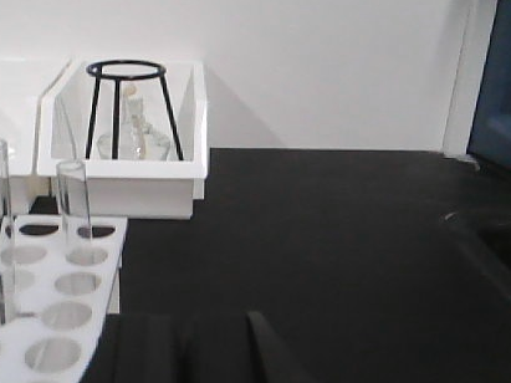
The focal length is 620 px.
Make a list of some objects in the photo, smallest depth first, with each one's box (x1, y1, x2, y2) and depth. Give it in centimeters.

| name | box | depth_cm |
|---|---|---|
| clear glass tube | [57, 160, 92, 254] | 32.4 |
| white plastic bin | [37, 61, 209, 219] | 57.8 |
| clear glass flask | [97, 83, 172, 160] | 64.3 |
| black ring stand | [86, 60, 184, 160] | 65.4 |

